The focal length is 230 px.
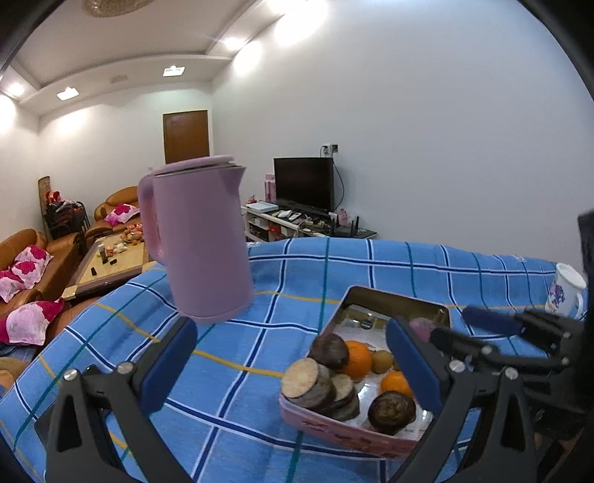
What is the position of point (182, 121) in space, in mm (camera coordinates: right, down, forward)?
(-2013, -2469, 3336)

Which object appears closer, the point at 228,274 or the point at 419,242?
the point at 228,274

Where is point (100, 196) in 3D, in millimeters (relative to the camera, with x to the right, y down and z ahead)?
(-3321, -1001, 2811)

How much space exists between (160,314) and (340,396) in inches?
11.61

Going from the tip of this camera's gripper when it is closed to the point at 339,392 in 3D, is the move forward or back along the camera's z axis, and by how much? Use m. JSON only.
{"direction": "forward", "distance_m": 0.034}

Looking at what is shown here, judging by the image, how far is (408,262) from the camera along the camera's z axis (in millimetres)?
370

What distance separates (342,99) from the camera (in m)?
1.471

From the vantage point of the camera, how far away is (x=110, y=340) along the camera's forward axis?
0.756 ft

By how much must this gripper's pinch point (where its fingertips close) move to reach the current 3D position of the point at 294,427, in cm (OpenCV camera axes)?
(0.4, 12.6, 3.5)

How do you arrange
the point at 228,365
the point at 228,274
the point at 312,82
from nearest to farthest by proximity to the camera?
the point at 228,365 → the point at 228,274 → the point at 312,82

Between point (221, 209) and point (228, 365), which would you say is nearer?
point (228, 365)

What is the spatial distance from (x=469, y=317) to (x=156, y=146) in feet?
14.674

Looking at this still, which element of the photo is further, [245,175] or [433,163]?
[245,175]

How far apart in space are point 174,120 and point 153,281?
424.8cm

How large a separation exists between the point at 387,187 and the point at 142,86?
4.389 m

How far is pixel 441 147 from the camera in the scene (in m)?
1.037

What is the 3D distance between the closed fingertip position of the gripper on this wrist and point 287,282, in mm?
266

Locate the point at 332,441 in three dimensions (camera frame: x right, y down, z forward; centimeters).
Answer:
(3.7, 16.5, 14.7)

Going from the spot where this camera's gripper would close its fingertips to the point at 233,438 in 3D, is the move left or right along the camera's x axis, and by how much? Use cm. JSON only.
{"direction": "left", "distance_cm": 5.0}

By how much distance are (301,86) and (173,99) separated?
292.2cm

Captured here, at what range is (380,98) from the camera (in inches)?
48.16

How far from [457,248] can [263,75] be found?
8.891 ft

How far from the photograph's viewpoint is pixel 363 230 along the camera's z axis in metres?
1.671

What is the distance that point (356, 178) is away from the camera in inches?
64.59

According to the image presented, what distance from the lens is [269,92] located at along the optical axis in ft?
6.996

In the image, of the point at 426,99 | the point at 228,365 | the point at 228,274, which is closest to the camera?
the point at 228,365

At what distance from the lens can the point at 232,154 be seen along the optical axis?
3214mm
